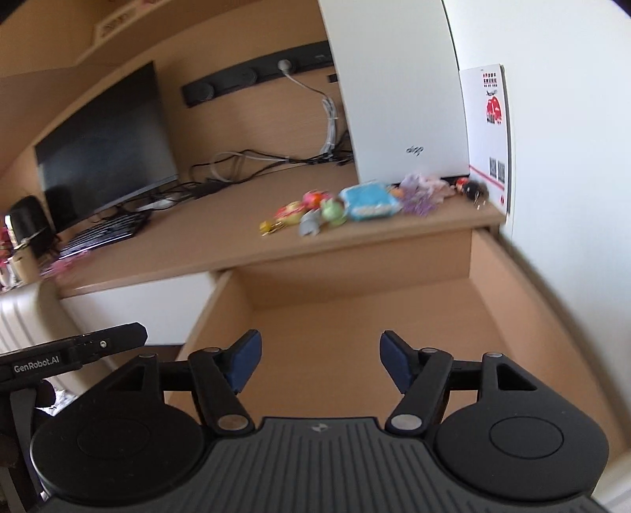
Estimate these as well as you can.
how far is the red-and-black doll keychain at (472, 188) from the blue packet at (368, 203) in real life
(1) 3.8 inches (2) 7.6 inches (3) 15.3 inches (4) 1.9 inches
2
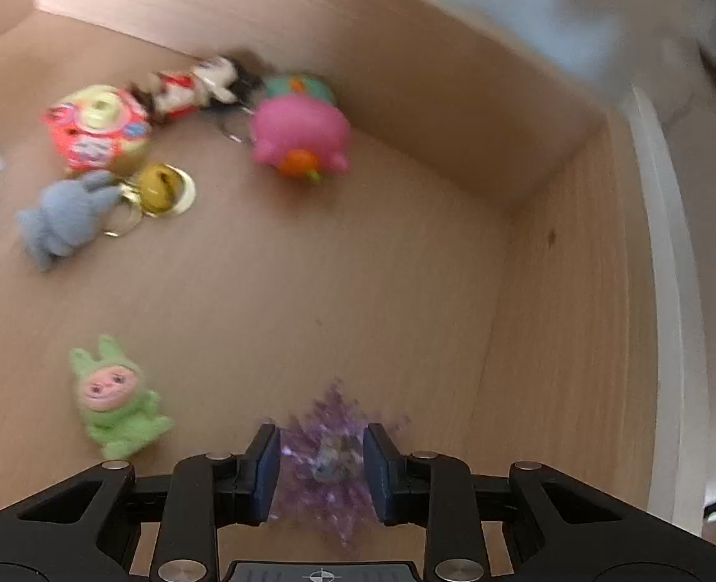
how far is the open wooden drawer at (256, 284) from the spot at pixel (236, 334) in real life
1.0 inches
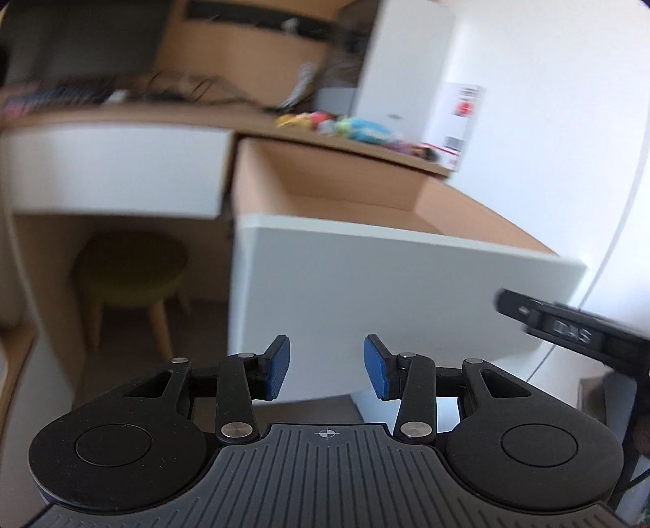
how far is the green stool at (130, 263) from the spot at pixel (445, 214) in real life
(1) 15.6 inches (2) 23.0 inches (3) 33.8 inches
3
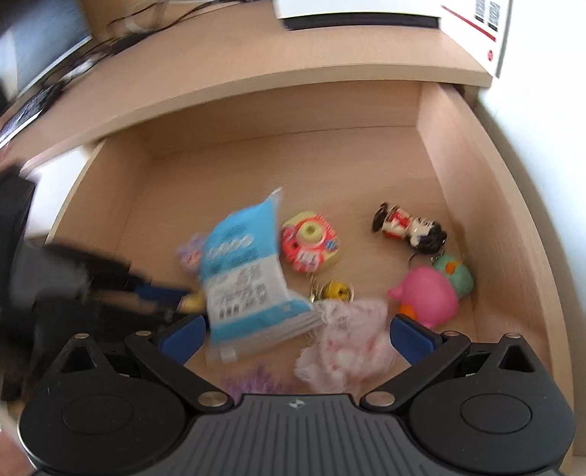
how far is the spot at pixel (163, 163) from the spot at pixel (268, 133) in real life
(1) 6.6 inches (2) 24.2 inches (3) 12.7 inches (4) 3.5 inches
1
